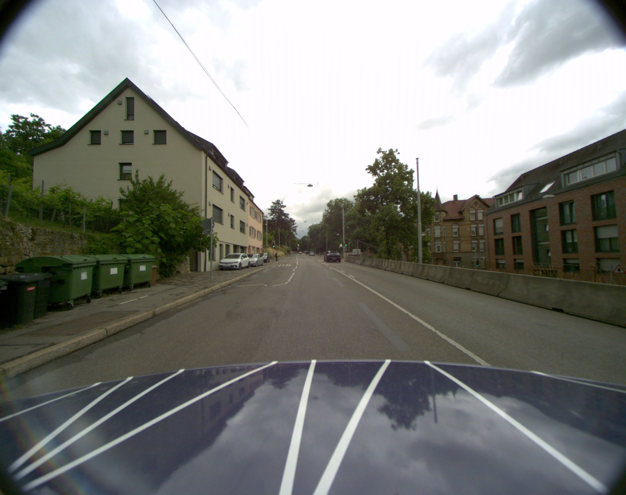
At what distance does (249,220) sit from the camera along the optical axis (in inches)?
1178

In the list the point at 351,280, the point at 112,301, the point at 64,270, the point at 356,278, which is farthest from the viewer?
the point at 356,278

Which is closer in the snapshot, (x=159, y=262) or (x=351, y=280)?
(x=351, y=280)

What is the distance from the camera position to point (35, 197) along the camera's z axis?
9.48 meters

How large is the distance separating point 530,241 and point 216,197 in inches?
1338

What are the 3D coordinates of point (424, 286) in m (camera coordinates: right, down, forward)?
(4.68, 1.55, 9.35)

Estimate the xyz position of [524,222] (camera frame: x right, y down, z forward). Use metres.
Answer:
(24.71, -3.25, 25.81)

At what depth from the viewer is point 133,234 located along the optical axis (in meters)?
9.86

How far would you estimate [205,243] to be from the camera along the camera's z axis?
545 inches

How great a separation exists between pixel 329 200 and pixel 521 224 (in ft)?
122

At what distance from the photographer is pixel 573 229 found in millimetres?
21081

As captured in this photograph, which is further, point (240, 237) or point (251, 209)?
point (251, 209)

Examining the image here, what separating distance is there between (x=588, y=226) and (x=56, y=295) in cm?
3419

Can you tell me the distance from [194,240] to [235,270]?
719 cm

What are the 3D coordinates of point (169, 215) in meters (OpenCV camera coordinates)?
(-7.07, -1.65, 10.73)

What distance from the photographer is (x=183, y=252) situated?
1294 cm

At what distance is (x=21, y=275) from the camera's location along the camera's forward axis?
5.37 metres

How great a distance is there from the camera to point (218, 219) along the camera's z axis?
64.4 ft

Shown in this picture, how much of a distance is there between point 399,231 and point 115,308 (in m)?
25.8

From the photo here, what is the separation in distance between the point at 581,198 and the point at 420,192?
1368 cm

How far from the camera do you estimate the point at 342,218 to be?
53.7 metres

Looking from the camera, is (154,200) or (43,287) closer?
(43,287)

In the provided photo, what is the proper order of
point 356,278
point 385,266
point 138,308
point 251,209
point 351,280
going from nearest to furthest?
point 138,308 → point 351,280 → point 356,278 → point 385,266 → point 251,209
